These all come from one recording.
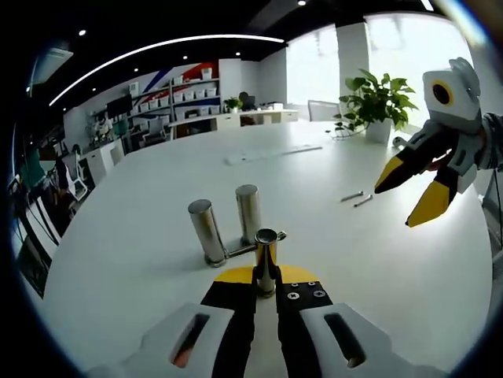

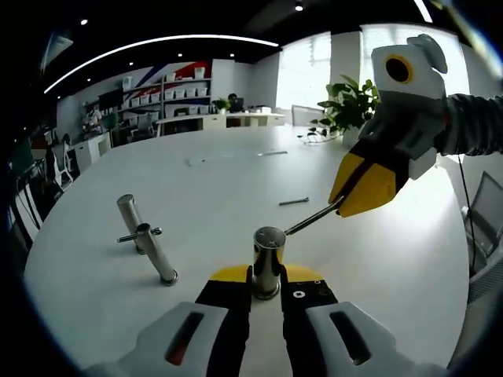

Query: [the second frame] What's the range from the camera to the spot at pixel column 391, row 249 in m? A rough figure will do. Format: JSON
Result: {"estimate_m": 0.16}
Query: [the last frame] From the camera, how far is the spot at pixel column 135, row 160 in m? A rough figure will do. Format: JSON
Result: {"estimate_m": 0.42}
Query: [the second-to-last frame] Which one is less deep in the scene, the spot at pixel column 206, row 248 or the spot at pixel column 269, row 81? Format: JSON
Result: {"estimate": "spot at pixel column 206, row 248"}
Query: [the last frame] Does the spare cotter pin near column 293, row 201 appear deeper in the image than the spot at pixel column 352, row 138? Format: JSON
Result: {"estimate": false}
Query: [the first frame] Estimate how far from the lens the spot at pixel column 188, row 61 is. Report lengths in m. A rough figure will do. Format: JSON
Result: {"estimate_m": 3.68}
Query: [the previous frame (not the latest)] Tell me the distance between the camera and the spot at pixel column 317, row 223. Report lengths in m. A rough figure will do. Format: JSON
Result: {"estimate_m": 0.20}
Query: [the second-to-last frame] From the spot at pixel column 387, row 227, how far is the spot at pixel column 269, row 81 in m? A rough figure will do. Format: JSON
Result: {"estimate_m": 5.50}
